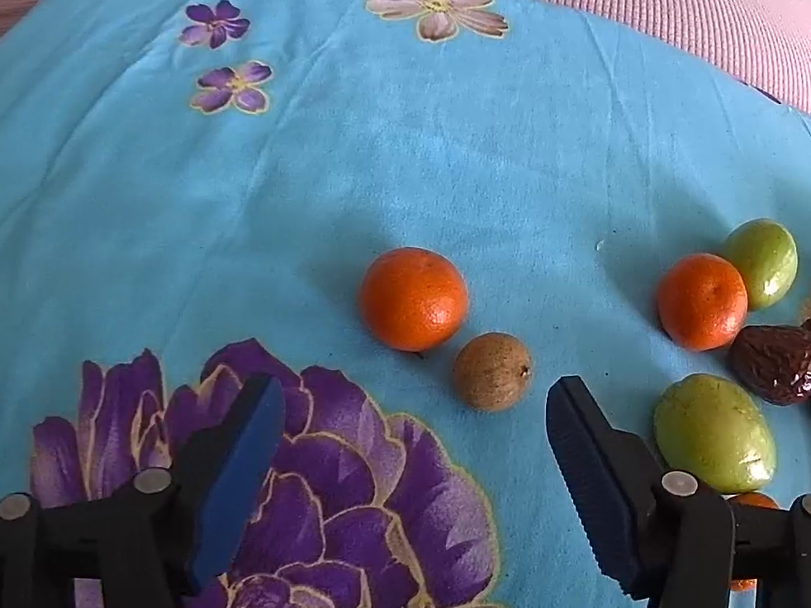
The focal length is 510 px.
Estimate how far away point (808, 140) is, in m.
0.284
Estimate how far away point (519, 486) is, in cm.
14.7
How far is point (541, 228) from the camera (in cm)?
20.8
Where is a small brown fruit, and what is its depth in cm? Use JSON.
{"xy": [493, 369], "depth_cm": 15.2}
